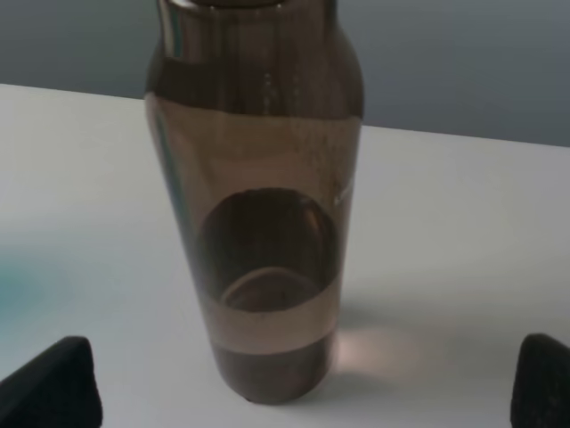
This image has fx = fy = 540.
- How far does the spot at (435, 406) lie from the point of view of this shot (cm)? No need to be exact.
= 28
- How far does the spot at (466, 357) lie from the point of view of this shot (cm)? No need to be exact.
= 30
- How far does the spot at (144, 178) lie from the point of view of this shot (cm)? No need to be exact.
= 39
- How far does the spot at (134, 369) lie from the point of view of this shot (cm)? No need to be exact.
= 30
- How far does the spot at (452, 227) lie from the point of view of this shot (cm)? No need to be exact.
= 36
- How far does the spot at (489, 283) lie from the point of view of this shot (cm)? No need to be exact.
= 33
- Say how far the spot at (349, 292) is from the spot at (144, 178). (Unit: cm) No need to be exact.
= 17
